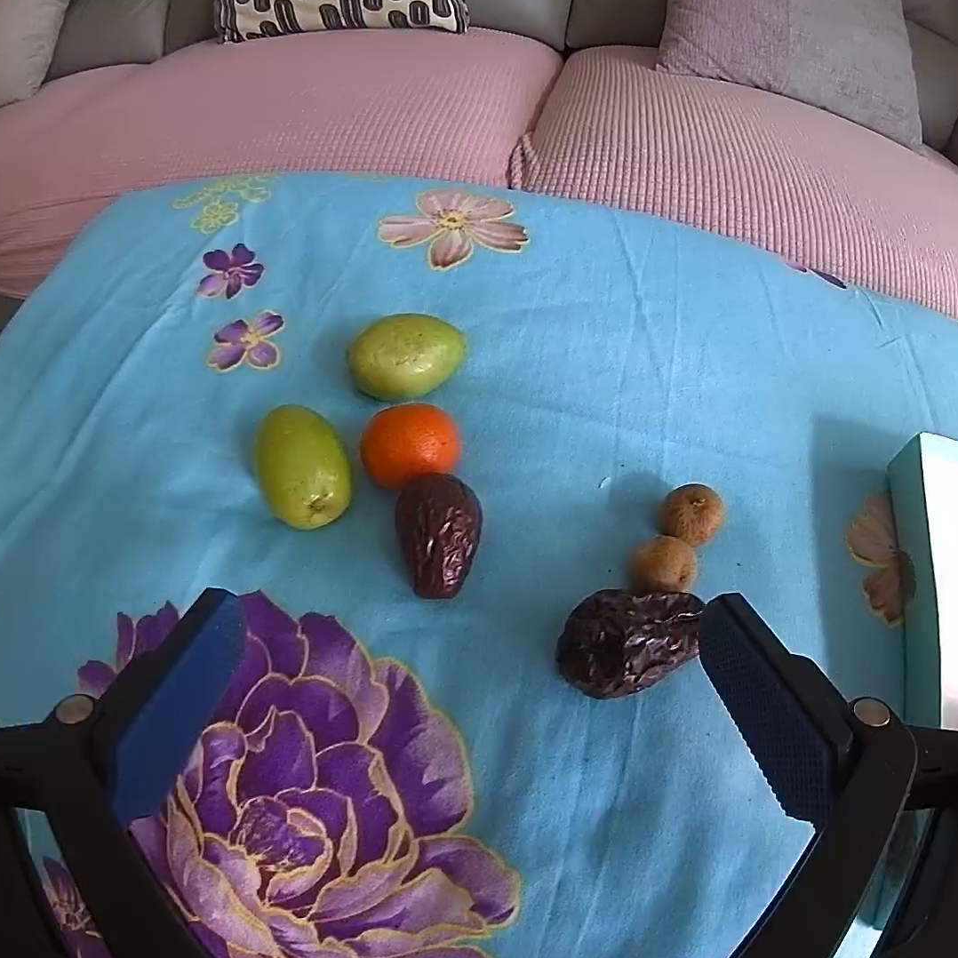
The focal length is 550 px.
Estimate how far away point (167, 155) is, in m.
0.43
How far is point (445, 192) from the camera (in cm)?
33.6
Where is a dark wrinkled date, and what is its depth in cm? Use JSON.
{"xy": [624, 639], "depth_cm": 15.8}
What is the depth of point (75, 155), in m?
0.46
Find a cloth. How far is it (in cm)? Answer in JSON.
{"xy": [396, 747], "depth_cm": 16.0}
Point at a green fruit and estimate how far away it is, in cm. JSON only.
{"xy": [303, 467], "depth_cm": 19.5}
